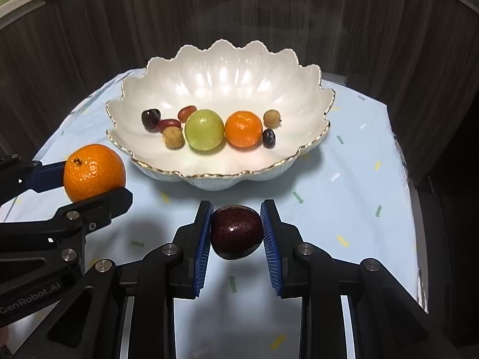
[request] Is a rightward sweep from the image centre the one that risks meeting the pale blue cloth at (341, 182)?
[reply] Yes
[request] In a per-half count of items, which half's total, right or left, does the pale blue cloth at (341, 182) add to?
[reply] Right
